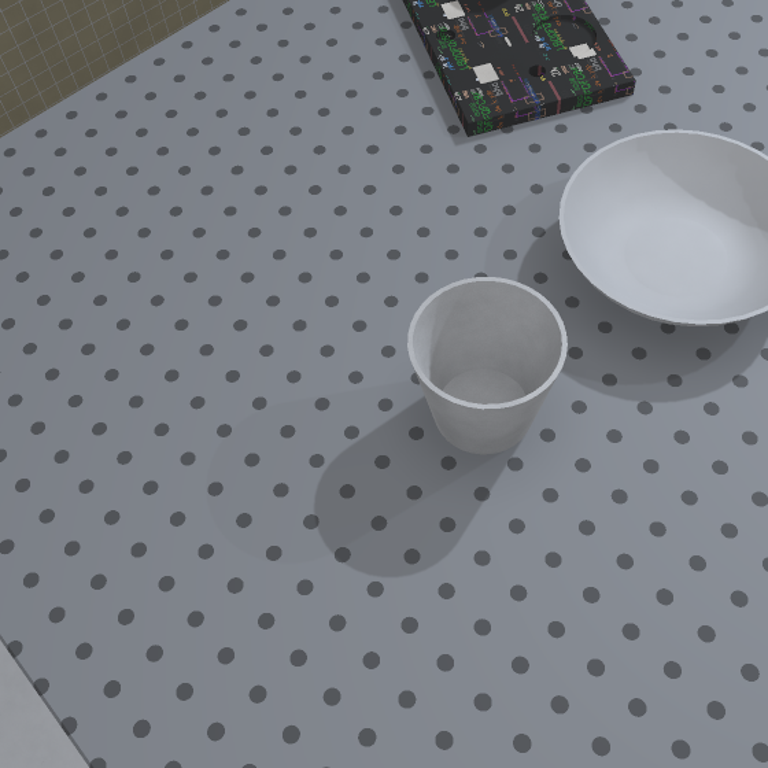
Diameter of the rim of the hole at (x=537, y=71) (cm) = 1.4
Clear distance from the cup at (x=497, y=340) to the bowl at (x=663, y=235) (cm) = 5.8
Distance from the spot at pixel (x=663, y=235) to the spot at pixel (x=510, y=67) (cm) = 19.1
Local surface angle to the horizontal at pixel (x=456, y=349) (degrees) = 80
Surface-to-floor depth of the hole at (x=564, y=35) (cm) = 0.4
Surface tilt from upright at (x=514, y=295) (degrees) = 10
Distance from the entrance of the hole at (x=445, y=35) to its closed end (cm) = 0.6
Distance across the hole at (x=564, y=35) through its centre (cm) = 5.1
